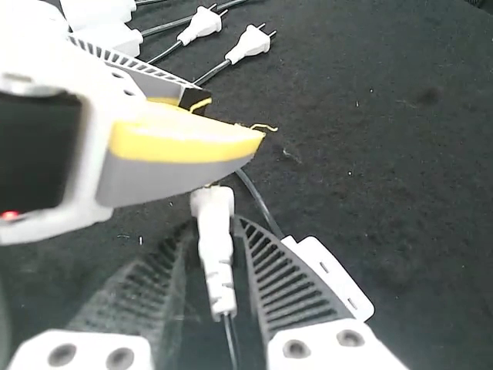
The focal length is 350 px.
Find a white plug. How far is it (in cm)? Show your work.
Position in the image: (254, 42)
Edges: (240, 38), (260, 53)
Apparent size = √((260 - 240)² + (53 - 38)²) = 25 px
Real size ≈ 2.0 cm
Depth = focal length · real size / apparent size = 350 · 2.0 / 25 = 28.0 cm
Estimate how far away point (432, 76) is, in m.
0.29
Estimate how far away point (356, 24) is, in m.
0.32
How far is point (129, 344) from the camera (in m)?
0.07
